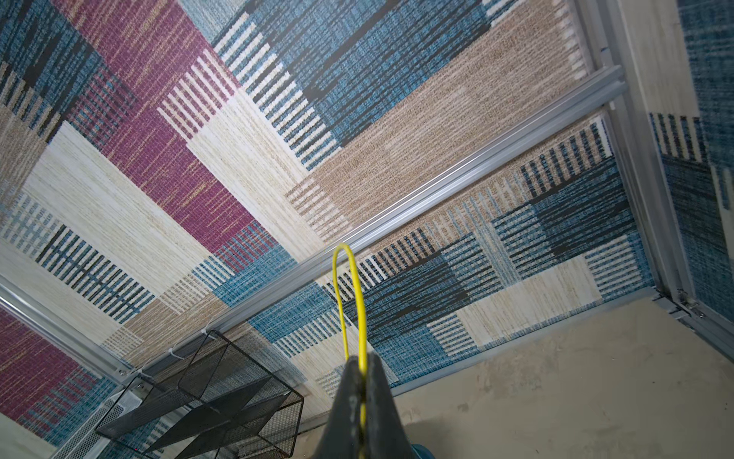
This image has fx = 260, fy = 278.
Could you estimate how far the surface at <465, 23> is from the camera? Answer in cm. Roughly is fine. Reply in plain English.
The depth of the surface at <465, 23> is 34 cm.

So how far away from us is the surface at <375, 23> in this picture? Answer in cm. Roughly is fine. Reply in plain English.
Looking through the camera, the surface at <375, 23> is about 35 cm away.

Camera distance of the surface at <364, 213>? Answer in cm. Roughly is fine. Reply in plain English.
The surface at <364, 213> lies at roughly 48 cm from the camera.

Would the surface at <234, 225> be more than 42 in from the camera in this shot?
No.

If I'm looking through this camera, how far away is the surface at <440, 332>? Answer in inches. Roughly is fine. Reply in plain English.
In camera coordinates, the surface at <440, 332> has a depth of 23 in.

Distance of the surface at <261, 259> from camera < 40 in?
Yes.

